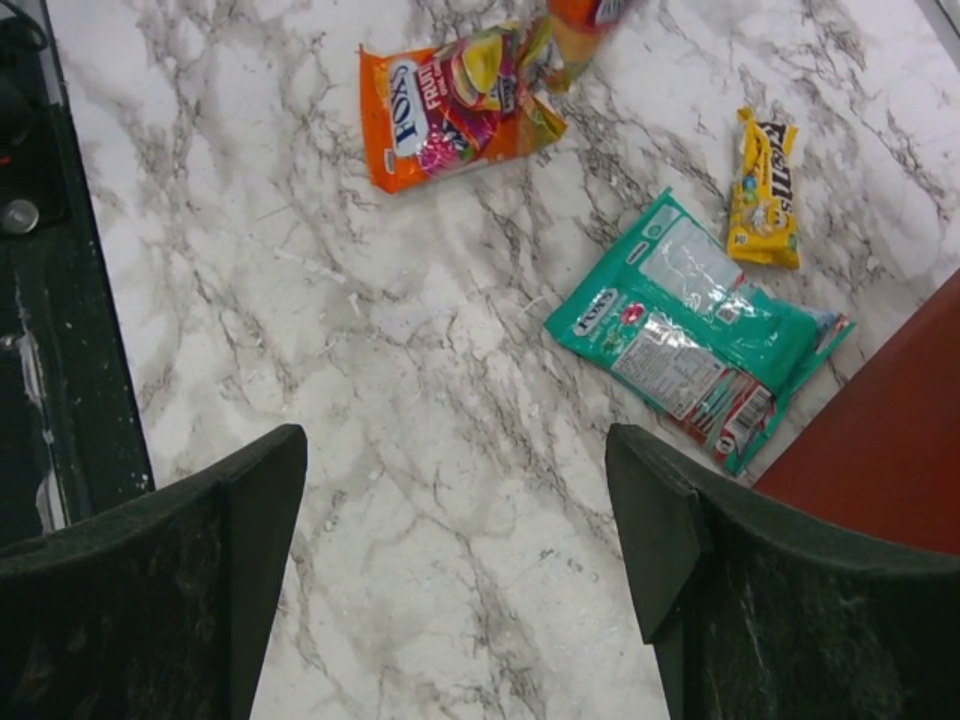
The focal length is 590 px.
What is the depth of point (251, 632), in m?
0.11
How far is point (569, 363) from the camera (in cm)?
43.3
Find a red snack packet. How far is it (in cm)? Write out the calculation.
Location: (444, 108)
Endpoints: (363, 124), (524, 79)
Size in the image = √((524 − 363)² + (124 − 79)²) = 167 px
Real size ≈ 13.0 cm
Depth = focal length × real size ÷ size in the image = 590 × 13.0 ÷ 167 = 45.9 cm
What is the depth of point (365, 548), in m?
0.41
